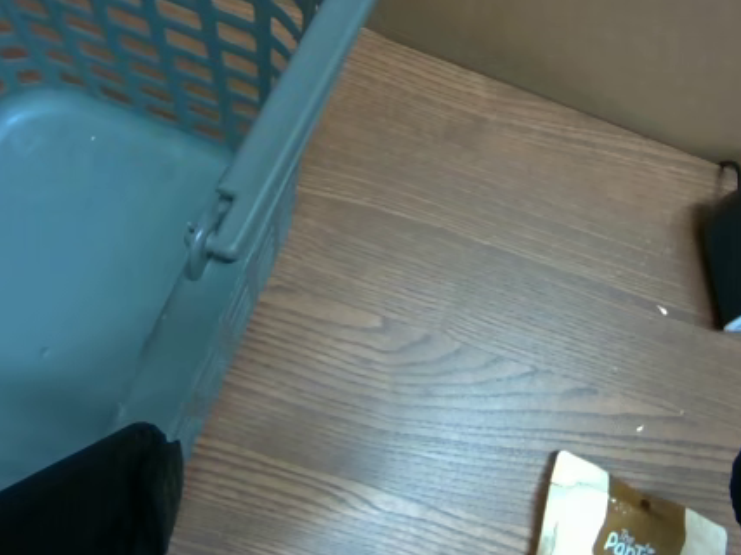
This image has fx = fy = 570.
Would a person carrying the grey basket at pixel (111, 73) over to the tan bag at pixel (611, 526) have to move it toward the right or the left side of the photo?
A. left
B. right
B. right
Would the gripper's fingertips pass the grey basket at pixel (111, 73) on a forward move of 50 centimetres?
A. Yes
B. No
A. Yes
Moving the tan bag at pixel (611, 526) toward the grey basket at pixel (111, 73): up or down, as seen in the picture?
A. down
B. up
B. up
